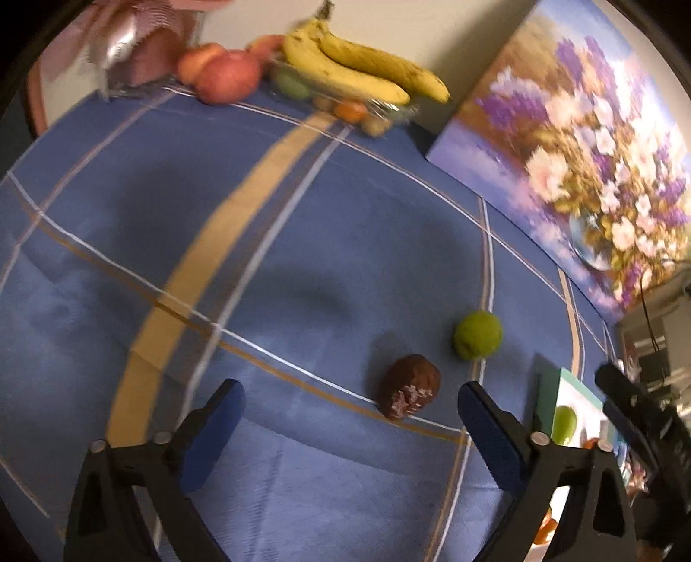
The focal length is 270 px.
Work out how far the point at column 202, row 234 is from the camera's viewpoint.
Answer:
The point at column 202, row 234 is at a depth of 0.156 meters.
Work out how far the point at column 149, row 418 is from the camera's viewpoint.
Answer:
The point at column 149, row 418 is at a depth of 0.108 meters.
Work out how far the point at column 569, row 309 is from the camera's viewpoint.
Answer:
The point at column 569, row 309 is at a depth of 0.307 meters.
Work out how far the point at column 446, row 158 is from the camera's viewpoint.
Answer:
The point at column 446, row 158 is at a depth of 0.282 meters.
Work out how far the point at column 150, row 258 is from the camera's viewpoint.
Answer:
The point at column 150, row 258 is at a depth of 0.137 meters.
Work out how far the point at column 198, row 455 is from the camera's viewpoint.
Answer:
The point at column 198, row 455 is at a depth of 0.063 meters.
